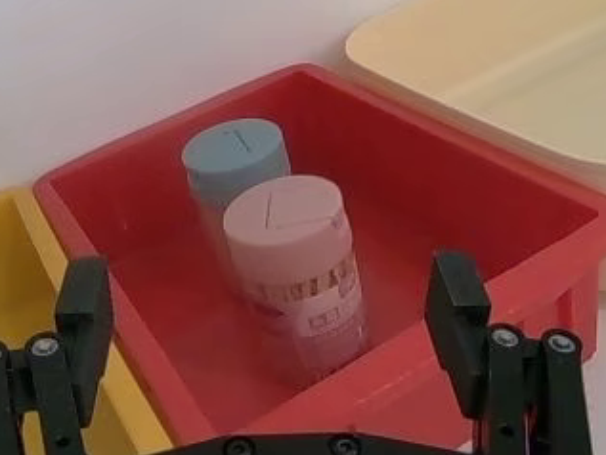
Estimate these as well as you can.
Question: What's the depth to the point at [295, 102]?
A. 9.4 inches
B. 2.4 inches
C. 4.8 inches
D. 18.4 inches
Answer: D.

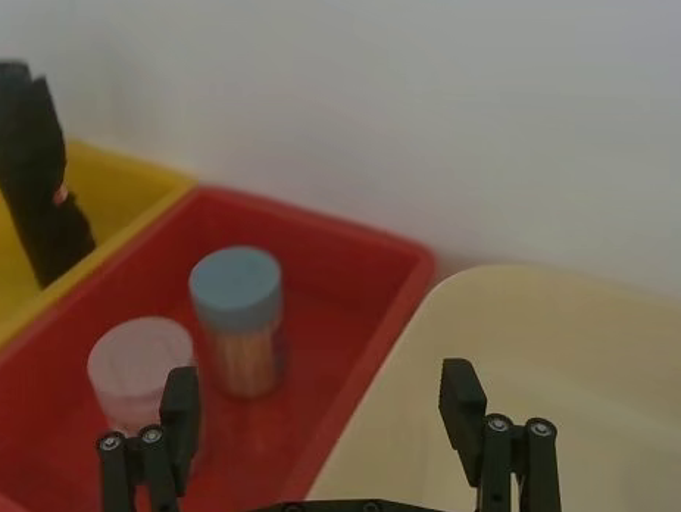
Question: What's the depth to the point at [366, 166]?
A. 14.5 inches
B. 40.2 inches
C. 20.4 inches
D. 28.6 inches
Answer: A.

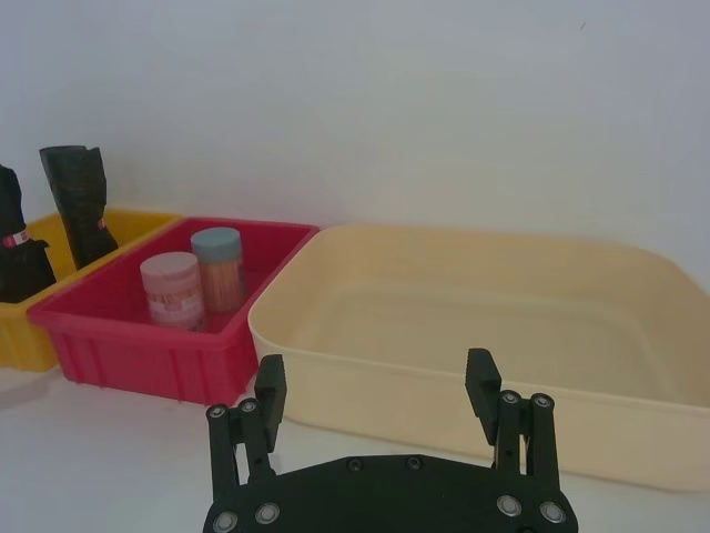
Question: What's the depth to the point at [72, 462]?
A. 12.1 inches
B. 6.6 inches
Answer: A.

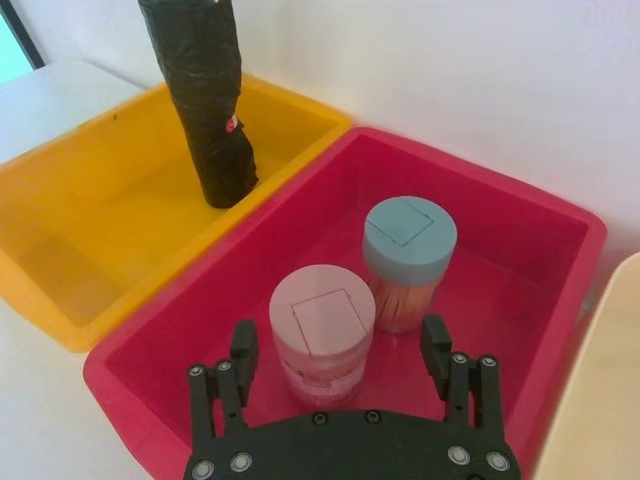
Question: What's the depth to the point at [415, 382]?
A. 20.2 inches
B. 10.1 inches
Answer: B.

